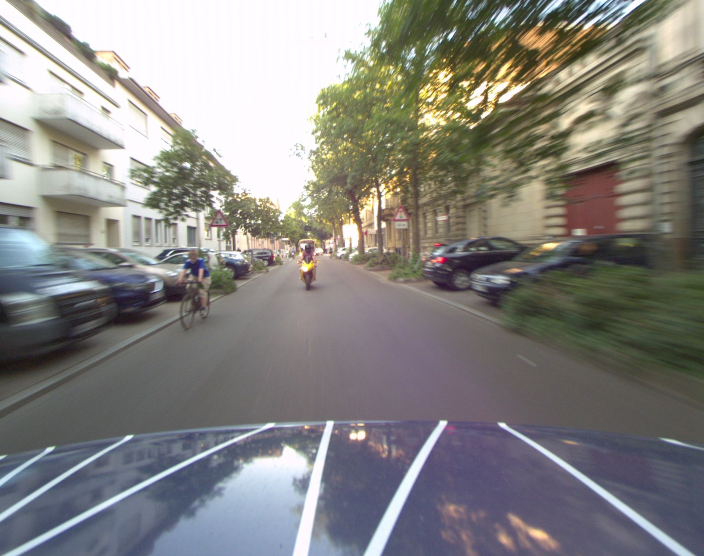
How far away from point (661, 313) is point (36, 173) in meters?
17.3

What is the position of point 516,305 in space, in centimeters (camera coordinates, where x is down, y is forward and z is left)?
(44, 587, -275)

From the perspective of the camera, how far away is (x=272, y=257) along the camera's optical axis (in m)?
29.9

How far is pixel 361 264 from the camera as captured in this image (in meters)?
27.5

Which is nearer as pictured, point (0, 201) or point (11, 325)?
point (11, 325)

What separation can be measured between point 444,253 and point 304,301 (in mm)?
4616

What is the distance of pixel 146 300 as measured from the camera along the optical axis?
22.4 feet

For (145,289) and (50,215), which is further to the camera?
(50,215)

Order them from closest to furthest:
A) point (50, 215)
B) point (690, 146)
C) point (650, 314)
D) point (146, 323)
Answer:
point (650, 314) → point (146, 323) → point (690, 146) → point (50, 215)

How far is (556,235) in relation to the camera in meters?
13.9

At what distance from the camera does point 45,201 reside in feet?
38.0

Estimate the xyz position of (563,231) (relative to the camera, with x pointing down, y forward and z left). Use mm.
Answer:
(-1902, 13806, -8346)

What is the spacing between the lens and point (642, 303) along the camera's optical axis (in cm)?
517

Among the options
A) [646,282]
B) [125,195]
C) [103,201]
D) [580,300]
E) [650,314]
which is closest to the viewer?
[650,314]

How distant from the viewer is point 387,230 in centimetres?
4386

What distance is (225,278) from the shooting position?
41.6 ft

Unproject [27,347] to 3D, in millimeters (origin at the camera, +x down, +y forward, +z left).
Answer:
(826, 3830, 3900)

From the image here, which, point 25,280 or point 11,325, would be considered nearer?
point 11,325

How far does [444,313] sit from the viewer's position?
27.0ft

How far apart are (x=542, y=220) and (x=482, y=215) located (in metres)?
6.14

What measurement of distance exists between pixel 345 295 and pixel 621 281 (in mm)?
7026

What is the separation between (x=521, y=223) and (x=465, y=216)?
6207 mm

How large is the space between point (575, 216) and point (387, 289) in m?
7.91
